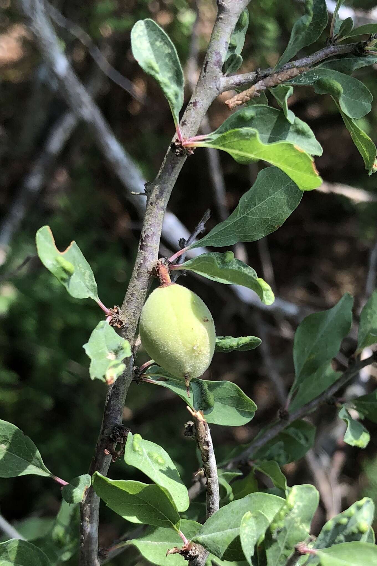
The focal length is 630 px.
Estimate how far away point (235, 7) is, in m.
0.16
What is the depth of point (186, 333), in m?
0.15
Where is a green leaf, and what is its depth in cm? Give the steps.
Pixel: (268, 153)
Endpoints: (212, 134), (322, 180)
Size in pixels = √((322 − 212)² + (180 − 134)²) = 119 px
True size ≈ 2.7 cm
Depth = focal length × true size ÷ size in pixels = 630 × 2.7 ÷ 119 = 14.3 cm
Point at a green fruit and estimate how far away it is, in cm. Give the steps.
Pixel: (178, 332)
Endpoints: (162, 286), (194, 377)
Size in pixels = √((194 − 162)² + (377 − 286)²) = 96 px
True size ≈ 2.3 cm
Depth = focal length × true size ÷ size in pixels = 630 × 2.3 ÷ 96 = 15.1 cm
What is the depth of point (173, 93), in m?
0.15
